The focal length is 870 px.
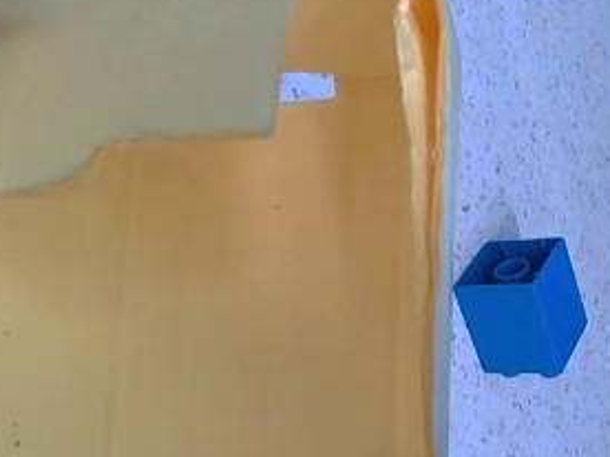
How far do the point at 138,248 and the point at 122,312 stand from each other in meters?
0.01

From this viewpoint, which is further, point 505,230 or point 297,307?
point 505,230

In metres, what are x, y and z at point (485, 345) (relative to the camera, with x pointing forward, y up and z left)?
(0.307, -0.043, -0.065)

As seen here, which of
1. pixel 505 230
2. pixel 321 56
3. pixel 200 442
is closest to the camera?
pixel 321 56

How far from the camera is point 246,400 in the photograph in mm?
141

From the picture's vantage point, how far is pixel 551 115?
0.38 metres

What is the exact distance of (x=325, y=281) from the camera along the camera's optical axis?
0.446ft

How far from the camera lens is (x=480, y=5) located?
33.2 cm

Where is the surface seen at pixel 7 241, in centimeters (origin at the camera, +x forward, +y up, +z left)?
(16.2, -0.3, 5.2)

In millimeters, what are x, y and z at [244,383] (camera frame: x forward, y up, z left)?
(142, -25, 10)

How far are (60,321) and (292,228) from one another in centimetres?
4.7

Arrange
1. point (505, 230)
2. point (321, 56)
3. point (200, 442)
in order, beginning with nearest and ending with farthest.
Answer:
1. point (321, 56)
2. point (200, 442)
3. point (505, 230)

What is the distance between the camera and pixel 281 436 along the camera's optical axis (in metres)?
0.14

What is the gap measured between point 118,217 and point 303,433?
0.164 feet

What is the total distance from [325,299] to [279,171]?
2.2 centimetres

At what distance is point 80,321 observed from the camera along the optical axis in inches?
6.18

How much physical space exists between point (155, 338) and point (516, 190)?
0.23m

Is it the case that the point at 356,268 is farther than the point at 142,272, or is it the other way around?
the point at 142,272

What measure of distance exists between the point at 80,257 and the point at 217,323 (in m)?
0.03

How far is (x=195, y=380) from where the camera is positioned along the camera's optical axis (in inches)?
5.76

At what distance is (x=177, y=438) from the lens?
5.76 inches

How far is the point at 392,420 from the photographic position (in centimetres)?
12.5
